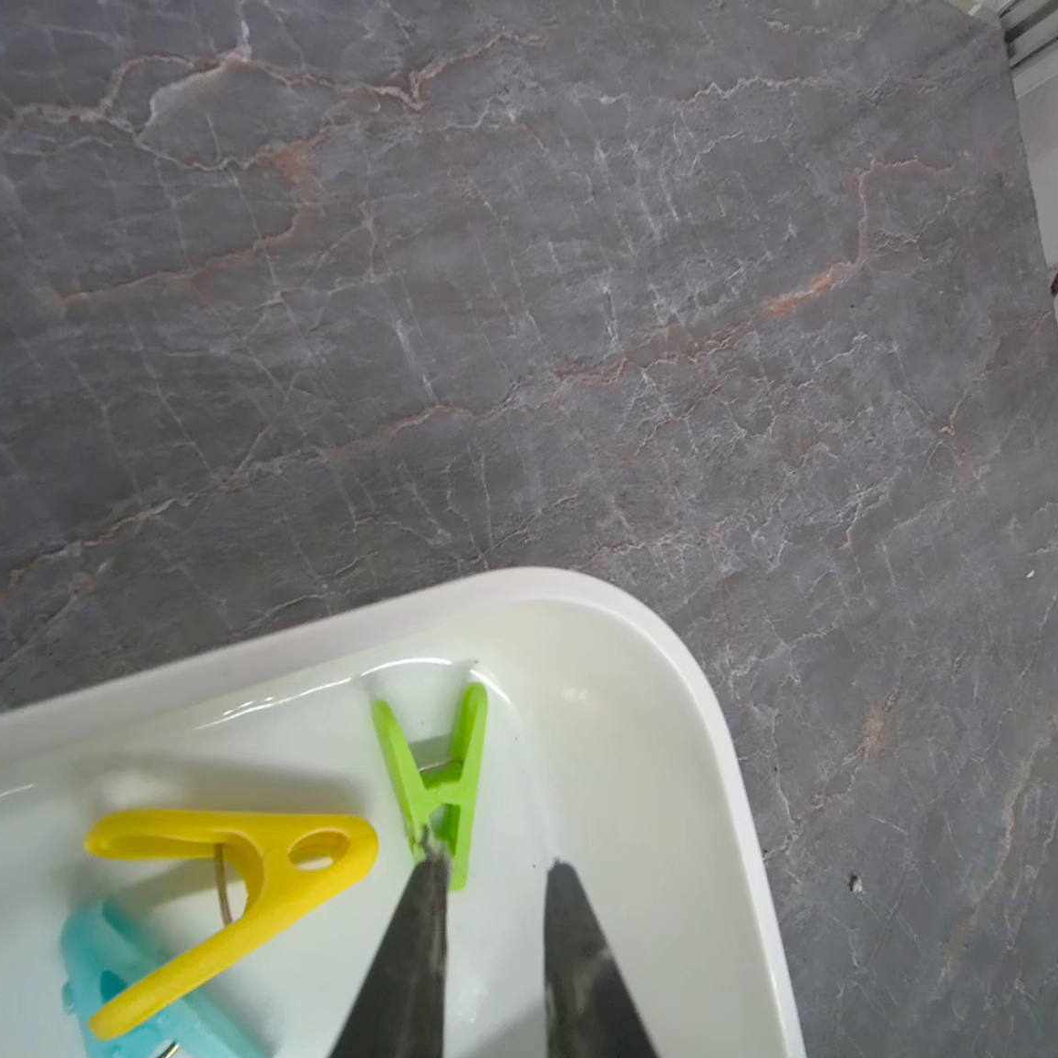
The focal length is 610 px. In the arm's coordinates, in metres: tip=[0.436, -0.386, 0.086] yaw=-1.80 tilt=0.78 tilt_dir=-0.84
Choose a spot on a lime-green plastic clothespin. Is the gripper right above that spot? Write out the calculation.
Lime-green plastic clothespin: at (433, 776)
Going straight down, the gripper lands at: (363, 795)
Gap right in the image: about 0.017 m
Gap up in the image: about 0.003 m
Image right, in the arm's axes = (cos(yaw), sin(yaw)) = (cos(-1.80), sin(-1.80)) = (-0.227, -0.974)
Image up, in the arm's axes = (-sin(yaw), cos(yaw)) = (0.974, -0.227)
Move = gap right * image right + gap up * image up = 0.017 * (-0.227, -0.974) + 0.003 * (0.974, -0.227) = (-0.001, -0.017) m
Target = tip + move = (0.436, -0.386) + (-0.001, -0.017) = (0.435, -0.403) m
Length of the move = sqrt((-0.001)^2 + (-0.017)^2) = 0.017 m
Lined up (within 0.02 m)? 0.017 < 0.02, so yes
